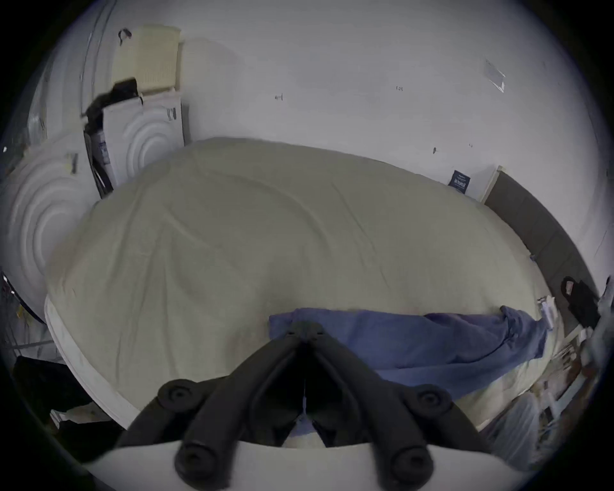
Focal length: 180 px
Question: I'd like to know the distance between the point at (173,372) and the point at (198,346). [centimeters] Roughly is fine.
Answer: Approximately 5 centimeters

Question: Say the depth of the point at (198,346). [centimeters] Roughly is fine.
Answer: Approximately 17 centimeters

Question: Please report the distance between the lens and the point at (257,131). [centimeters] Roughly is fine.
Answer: Approximately 92 centimeters

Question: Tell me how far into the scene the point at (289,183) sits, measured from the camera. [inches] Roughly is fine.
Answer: Approximately 19 inches

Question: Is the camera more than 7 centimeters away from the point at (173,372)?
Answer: Yep

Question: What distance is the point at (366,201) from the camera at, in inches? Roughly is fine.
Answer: Approximately 18 inches

